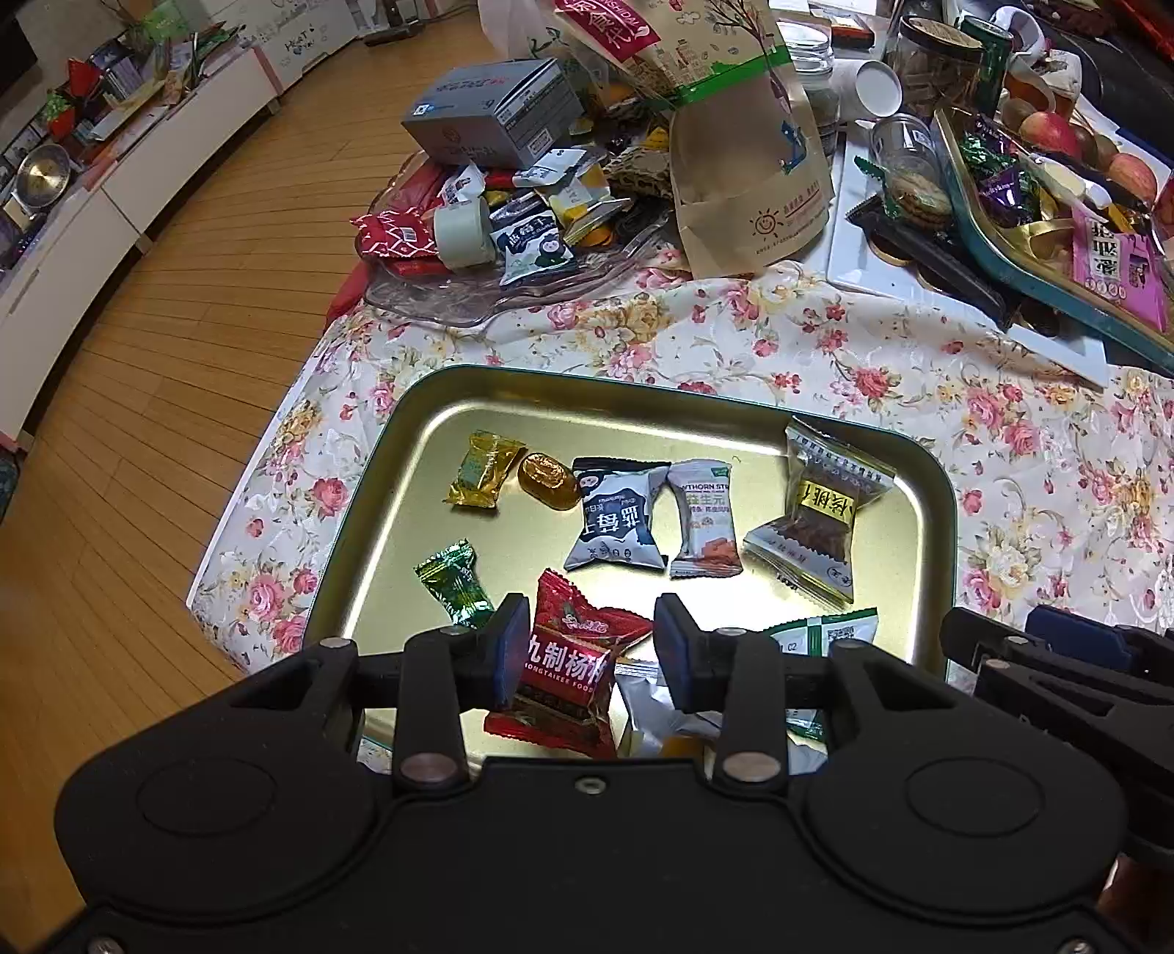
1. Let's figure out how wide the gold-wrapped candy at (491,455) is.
About 1.0in.
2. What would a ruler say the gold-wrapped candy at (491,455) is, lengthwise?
close to 1.7in
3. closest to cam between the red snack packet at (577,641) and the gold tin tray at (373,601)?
The red snack packet, by the look of it.
